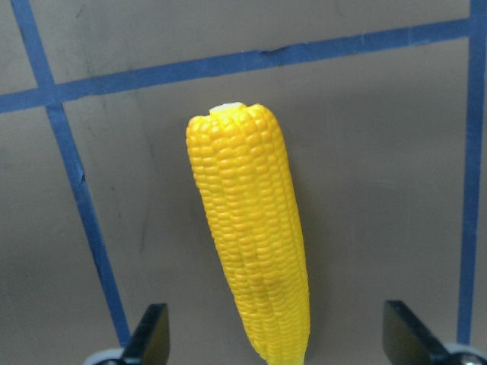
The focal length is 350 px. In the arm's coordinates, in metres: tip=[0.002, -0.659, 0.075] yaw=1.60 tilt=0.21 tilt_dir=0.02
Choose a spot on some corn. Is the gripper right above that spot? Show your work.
Corn: at (237, 153)
Where the gripper would land: (269, 281)
Gap right in the image ≈ -0.015 m
Gap up in the image ≈ 0.067 m
Image right, in the arm's axes = (cos(yaw), sin(yaw)) = (cos(1.60), sin(1.60)) = (-0.029, 1.000)
Image up, in the arm's axes = (-sin(yaw), cos(yaw)) = (-1.000, -0.029)
Move = gap right * image right + gap up * image up = -0.015 * (-0.029, 1.000) + 0.067 * (-1.000, -0.029) = (-0.067, -0.017) m
New position = tip + move = (0.002, -0.659) + (-0.067, -0.017) = (-0.065, -0.676) m
Length of the move = sqrt((-0.067)^2 + (-0.017)^2) = 0.069 m
Lined up (within 0.02 m)? 0.069 >= 0.02, so no
